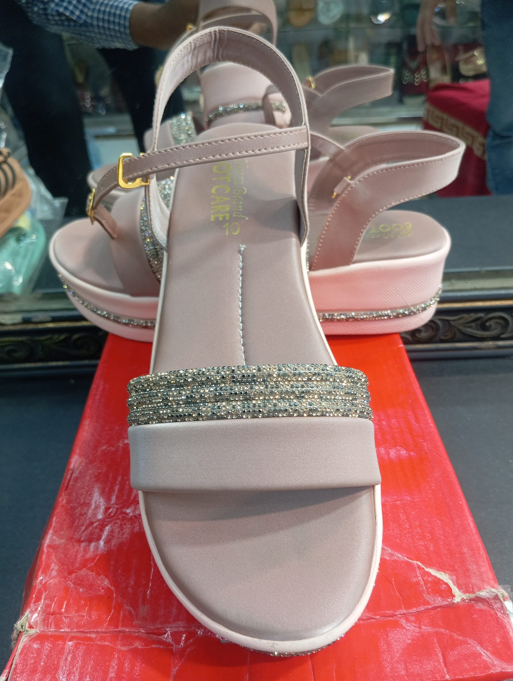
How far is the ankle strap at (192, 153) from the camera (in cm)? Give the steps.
Edges: (89, 212), (292, 69)
Actual size ≈ 12.2 cm
Apparent size = √((292 − 89)² + (212 − 69)²) = 248 px
Focal length ≈ 550 px
Distance = focal length × actual size ÷ apparent size = 550 × 12.2 ÷ 248 = 27.1 cm
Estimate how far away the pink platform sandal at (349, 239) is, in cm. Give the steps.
Edges: (61, 278), (443, 265)
Actual size ≈ 25.1 cm
Apparent size = √((443 − 61)² + (278 − 265)²) = 382 px
Distance = focal length × actual size ÷ apparent size = 550 × 25.1 ÷ 382 = 36.1 cm
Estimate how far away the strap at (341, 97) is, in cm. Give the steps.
Edges: (308, 120), (393, 70)
Actual size ≈ 8.7 cm
Apparent size = √((393 − 308)² + (120 − 70)²) = 99 px
Distance = focal length × actual size ÷ apparent size = 550 × 8.7 ÷ 99 = 48.3 cm
